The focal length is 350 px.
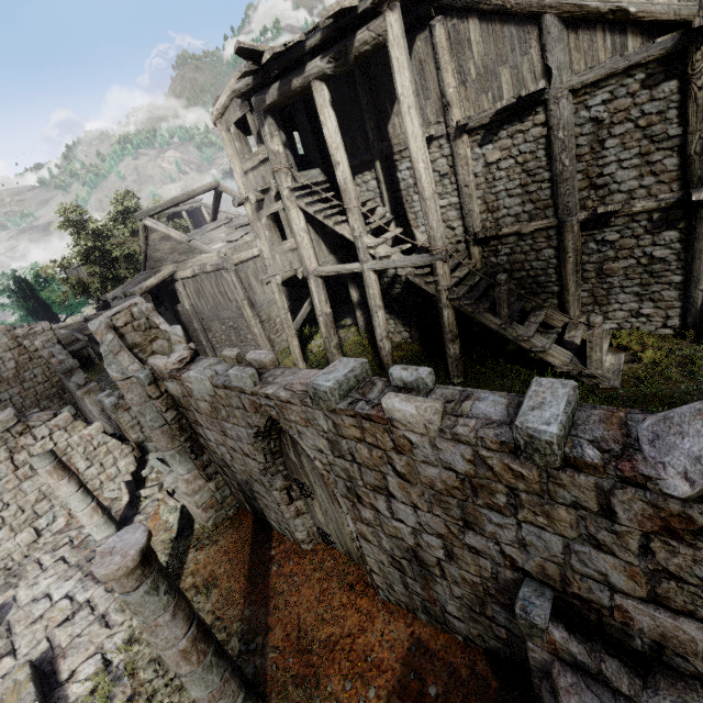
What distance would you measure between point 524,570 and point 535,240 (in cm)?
859

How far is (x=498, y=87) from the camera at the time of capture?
8586 mm

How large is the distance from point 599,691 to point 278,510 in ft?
18.6

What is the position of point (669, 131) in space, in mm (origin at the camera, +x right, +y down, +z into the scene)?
(6580, -4557, 7273)

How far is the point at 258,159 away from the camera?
11219 mm

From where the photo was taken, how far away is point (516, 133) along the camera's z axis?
8.80 m

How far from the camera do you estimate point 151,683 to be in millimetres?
6340

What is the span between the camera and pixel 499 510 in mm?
3514

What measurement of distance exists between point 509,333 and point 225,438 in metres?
7.20

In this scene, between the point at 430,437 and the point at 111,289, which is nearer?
the point at 430,437

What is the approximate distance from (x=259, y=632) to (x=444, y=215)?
1118 cm

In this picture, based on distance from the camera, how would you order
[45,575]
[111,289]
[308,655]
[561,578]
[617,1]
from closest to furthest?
[561,578], [308,655], [617,1], [45,575], [111,289]

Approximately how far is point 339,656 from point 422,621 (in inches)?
56.4

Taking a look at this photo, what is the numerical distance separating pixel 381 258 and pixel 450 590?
801 cm

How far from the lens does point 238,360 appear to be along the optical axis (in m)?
6.60

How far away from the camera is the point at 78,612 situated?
326 inches

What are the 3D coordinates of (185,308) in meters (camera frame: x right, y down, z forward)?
(-9.43, -2.46, 19.92)

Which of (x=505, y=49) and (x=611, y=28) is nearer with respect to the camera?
(x=611, y=28)

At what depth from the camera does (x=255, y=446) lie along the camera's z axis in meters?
6.36

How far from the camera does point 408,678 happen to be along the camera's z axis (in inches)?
199

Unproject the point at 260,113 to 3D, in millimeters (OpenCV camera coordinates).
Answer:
(-2612, -6855, 10133)

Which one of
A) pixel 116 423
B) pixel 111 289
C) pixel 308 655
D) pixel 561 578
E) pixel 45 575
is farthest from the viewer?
pixel 111 289

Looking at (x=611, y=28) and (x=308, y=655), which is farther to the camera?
(x=611, y=28)
